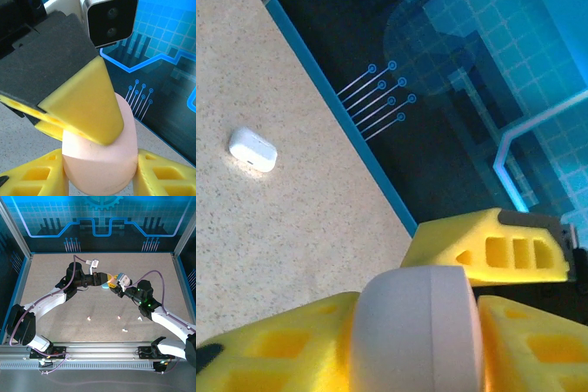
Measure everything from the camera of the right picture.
The distance from the camera to the white case located at (252,149) is 41.1 centimetres.
The width across the white case located at (252,149) works out to 3.8 centimetres.
